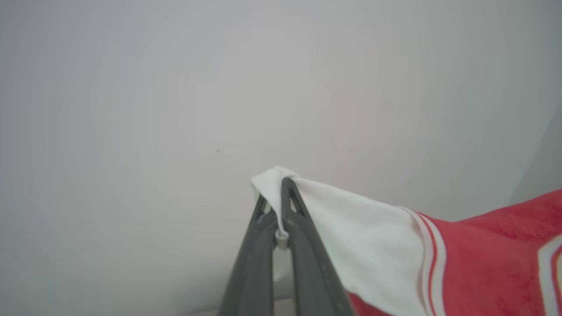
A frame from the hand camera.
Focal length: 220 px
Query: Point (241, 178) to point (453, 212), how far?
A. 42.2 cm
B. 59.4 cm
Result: B
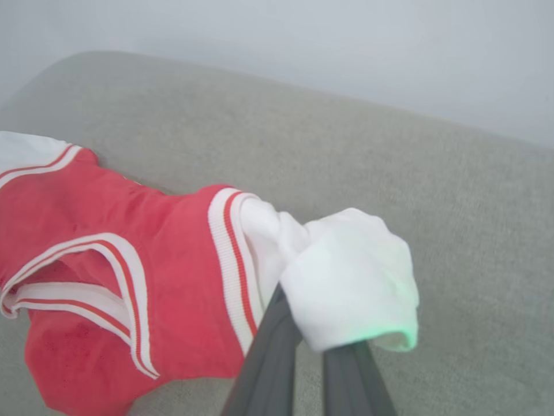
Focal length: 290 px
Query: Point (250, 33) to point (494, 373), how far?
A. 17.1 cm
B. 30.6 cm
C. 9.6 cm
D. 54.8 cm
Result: D
